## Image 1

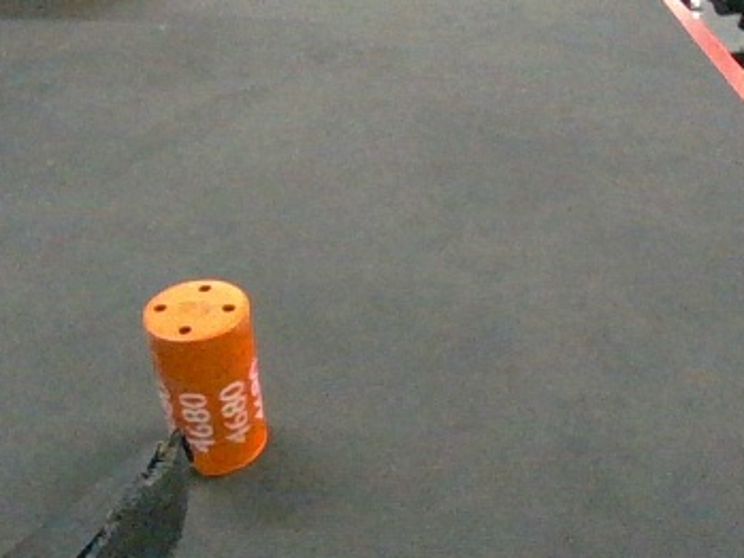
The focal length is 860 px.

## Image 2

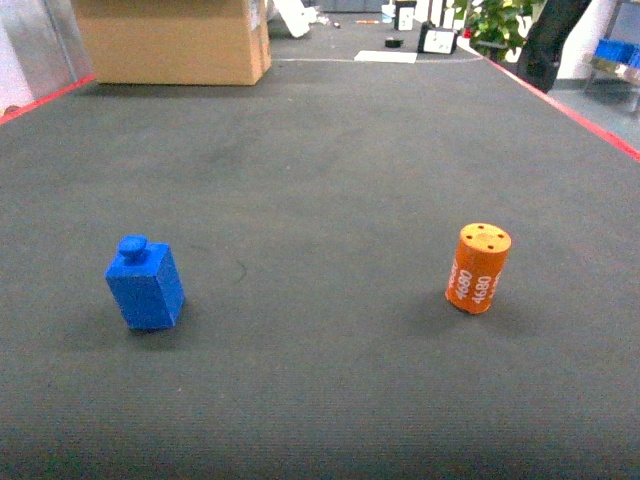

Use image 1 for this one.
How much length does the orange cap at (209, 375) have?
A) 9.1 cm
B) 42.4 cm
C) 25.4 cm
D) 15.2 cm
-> A
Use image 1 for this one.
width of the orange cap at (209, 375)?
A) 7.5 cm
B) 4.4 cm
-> B
